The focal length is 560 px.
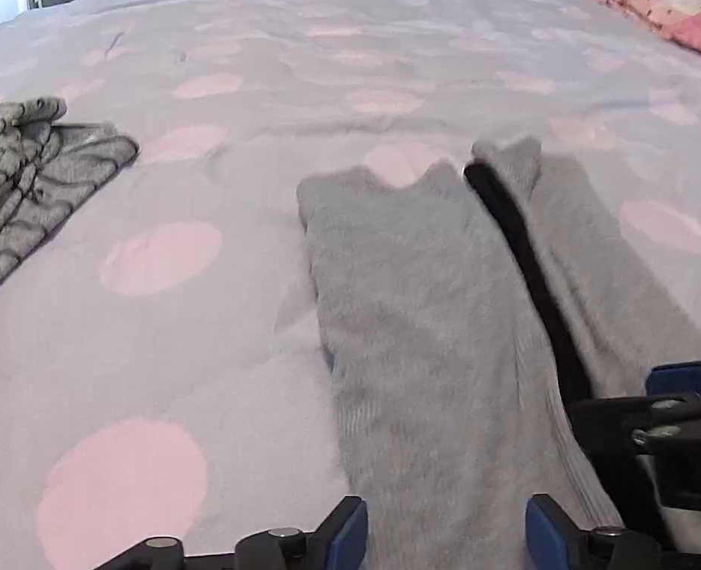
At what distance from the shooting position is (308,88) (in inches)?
20.08

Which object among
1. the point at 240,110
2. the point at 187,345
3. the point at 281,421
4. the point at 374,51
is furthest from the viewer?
the point at 374,51

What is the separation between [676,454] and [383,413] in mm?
114

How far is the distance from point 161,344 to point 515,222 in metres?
0.184

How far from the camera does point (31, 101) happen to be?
375 millimetres

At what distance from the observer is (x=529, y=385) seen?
8.10 inches

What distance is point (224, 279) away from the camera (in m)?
0.284

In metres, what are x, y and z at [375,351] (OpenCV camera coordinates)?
(0.010, 0.026, 0.224)

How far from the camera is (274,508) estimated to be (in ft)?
0.610

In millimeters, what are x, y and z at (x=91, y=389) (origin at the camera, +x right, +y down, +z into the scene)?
(-117, 41, 227)

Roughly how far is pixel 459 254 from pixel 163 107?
0.357 m

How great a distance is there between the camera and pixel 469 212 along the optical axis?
0.940 feet

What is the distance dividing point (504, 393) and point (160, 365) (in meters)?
0.148

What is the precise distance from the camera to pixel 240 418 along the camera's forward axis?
0.710ft

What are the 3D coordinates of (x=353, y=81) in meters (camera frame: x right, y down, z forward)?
(-0.003, -0.201, 0.528)

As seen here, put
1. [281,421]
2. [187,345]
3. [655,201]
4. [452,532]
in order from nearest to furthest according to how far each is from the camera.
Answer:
[452,532] → [281,421] → [187,345] → [655,201]

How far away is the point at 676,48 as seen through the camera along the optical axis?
83.4cm

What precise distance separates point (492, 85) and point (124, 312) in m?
0.433

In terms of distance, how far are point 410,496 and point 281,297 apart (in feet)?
0.410

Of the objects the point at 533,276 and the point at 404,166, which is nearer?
the point at 533,276

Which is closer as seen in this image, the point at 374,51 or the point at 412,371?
the point at 412,371

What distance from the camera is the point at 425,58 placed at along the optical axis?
0.606 meters
